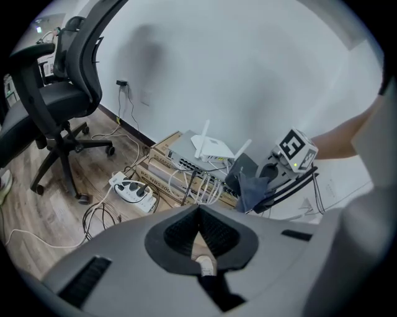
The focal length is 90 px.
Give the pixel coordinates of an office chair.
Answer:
[62,93]

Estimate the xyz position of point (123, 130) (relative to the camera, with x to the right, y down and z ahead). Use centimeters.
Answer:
(-69.4, -26.2, 72.1)

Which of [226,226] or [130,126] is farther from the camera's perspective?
[130,126]

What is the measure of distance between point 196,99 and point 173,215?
19.38 inches

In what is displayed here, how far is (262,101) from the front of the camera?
328 mm

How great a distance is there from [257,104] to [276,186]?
0.351 meters

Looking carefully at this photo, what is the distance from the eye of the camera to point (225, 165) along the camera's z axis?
0.357 metres

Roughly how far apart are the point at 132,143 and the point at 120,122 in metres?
0.282

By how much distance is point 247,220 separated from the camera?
0.066 m

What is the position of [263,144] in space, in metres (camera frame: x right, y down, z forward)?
(0.337, -0.072, 0.427)

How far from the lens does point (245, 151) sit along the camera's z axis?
482 mm

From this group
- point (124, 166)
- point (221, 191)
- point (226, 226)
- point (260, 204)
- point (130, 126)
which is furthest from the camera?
point (130, 126)

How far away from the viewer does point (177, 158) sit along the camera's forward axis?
308 millimetres

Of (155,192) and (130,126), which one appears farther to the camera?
(130,126)

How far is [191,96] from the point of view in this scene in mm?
424

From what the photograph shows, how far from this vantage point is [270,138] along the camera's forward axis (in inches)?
15.71

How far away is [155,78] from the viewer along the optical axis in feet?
1.361

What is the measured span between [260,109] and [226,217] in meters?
0.467
